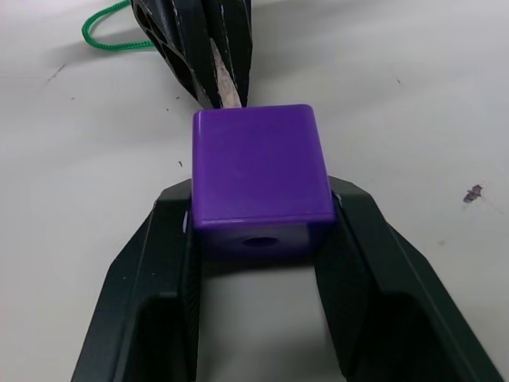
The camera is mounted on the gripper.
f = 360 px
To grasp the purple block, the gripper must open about 28 mm.
